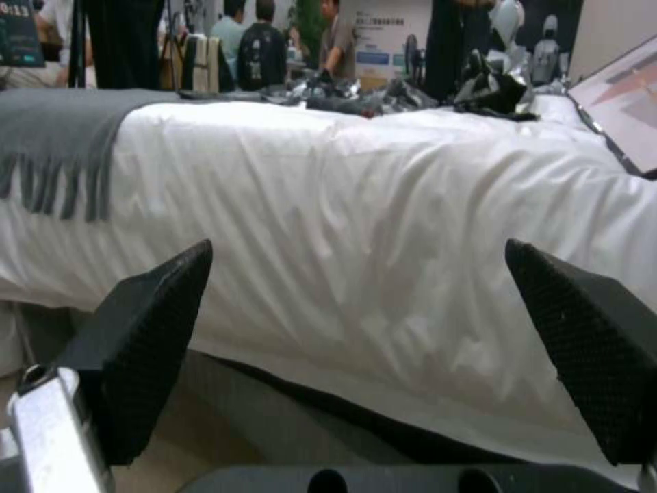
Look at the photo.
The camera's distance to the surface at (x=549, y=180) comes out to 361 mm.
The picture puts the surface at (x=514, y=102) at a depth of 1180 mm.
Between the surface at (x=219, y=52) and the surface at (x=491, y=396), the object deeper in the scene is the surface at (x=219, y=52).
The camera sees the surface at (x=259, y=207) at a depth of 481 mm.
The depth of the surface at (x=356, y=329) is 453 mm.
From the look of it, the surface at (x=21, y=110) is 652 mm from the camera.
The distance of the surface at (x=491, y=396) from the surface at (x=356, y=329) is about 174 mm.
